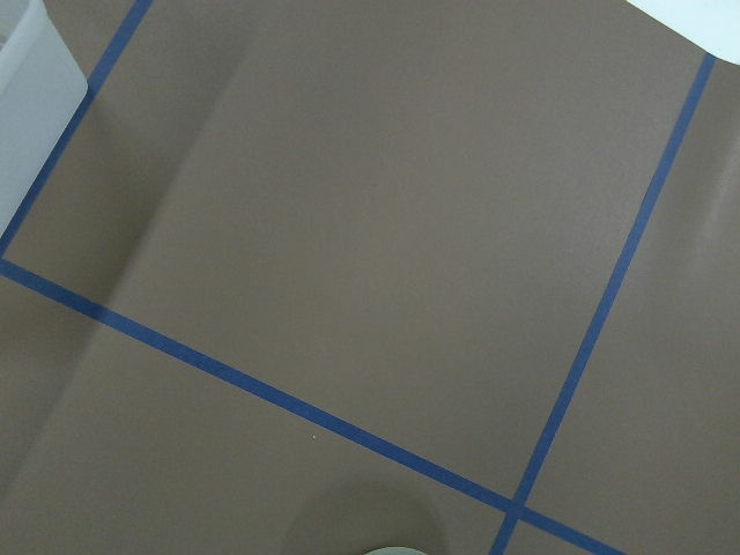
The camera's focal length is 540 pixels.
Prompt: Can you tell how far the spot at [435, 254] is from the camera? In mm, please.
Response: 393 millimeters.

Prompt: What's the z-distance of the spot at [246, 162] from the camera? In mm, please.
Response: 376 millimeters.

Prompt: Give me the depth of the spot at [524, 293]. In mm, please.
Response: 401 millimeters.

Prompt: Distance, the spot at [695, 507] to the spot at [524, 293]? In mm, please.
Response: 212 millimeters.

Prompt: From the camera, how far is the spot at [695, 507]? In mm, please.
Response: 410 millimeters.

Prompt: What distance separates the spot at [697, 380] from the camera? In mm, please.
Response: 417 millimeters.

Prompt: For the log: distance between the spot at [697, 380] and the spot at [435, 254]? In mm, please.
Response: 230 millimeters.

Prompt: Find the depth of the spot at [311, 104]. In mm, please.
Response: 386 millimeters.

